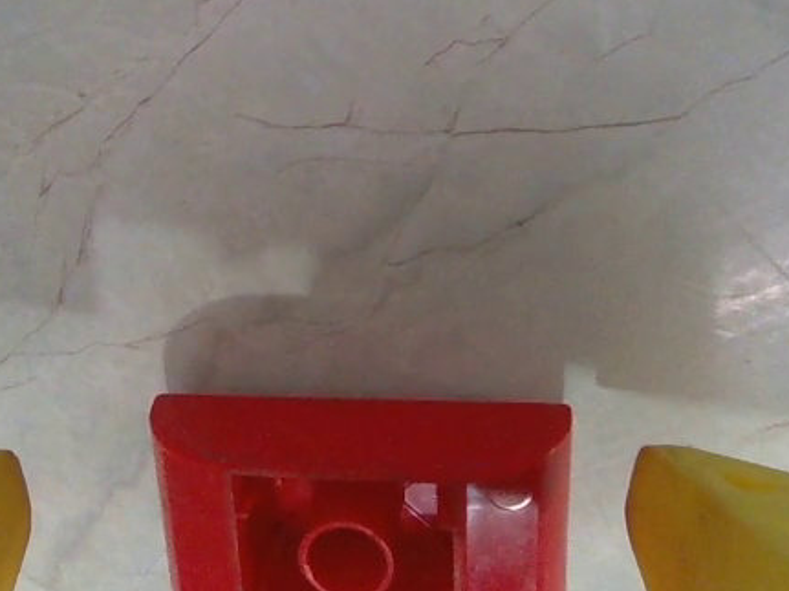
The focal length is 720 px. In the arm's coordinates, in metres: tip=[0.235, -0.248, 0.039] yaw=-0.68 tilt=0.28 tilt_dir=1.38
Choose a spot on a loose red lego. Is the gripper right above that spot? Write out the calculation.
Loose red lego: at (361, 535)
Where the gripper would land: (327, 479)
Gap right in the picture ~ 0.004 m
Gap up in the picture ~ -0.010 m
Picture right, in the arm's axes = (cos(yaw), sin(yaw)) = (cos(-0.68), sin(-0.68)) = (0.778, -0.629)
Picture up, in the arm's axes = (-sin(yaw), cos(yaw)) = (0.629, 0.778)
Move = gap right * picture right + gap up * picture up = 0.004 * (0.778, -0.629) + (-0.010) * (0.629, 0.778) = (-0.003, -0.010) m
Target = tip + move = (0.235, -0.248) + (-0.003, -0.010) = (0.232, -0.258) m
Length of the move = sqrt((-0.003)**2 + (-0.010)**2) = 0.010 m
Lined up (within 0.02 m)? 0.010 < 0.02, so yes
